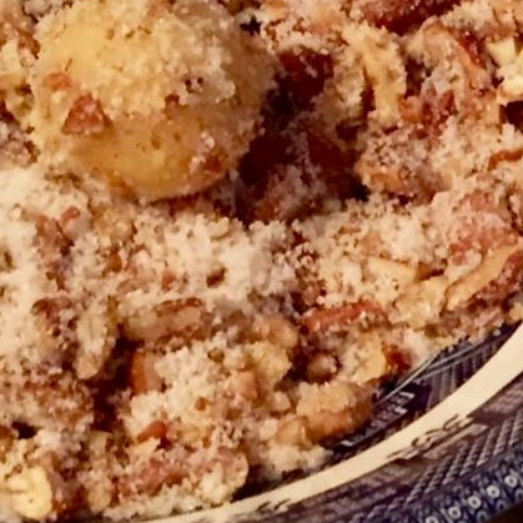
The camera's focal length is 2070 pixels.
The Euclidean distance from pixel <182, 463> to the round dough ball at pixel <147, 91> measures 5 cm.
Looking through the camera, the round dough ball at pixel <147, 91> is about 29 cm away.
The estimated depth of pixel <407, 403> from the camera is 27 cm.
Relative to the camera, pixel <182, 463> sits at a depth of 27 cm.
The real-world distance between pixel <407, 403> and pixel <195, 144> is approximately 5 cm.
